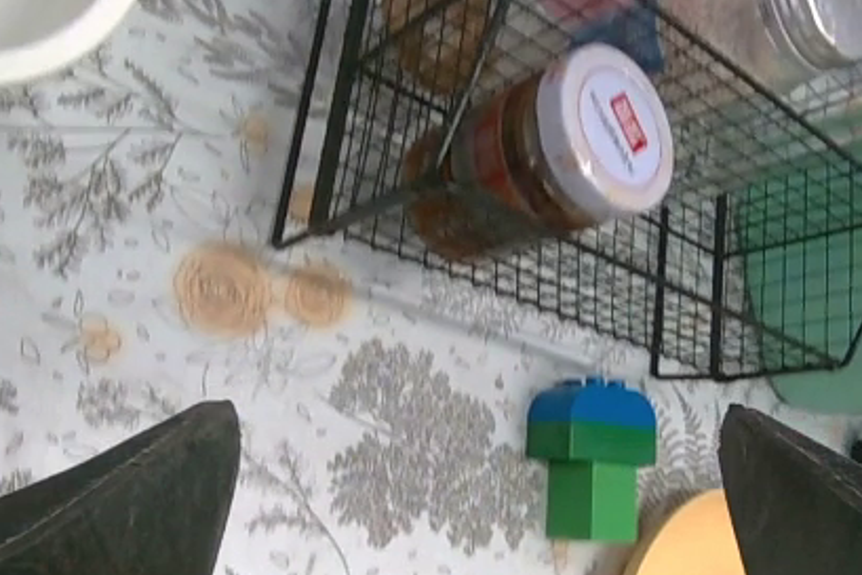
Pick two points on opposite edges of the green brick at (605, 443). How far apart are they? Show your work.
Physical size: about 6.8 cm
Endpoints: (527, 438), (655, 447)
Size in pixels = sqrt((655 - 527)^2 + (447 - 438)^2) = 128 px
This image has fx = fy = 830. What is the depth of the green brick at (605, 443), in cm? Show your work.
Depth = focal length * physical size / size in pixels = 830 * 6.8 / 128 = 44.1 cm
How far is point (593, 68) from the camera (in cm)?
28.6
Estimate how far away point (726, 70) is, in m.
0.309
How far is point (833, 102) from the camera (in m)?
0.344
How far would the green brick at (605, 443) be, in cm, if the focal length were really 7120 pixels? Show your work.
Depth = focal length * physical size / size in pixels = 7120 * 6.8 / 128 = 378.2 cm
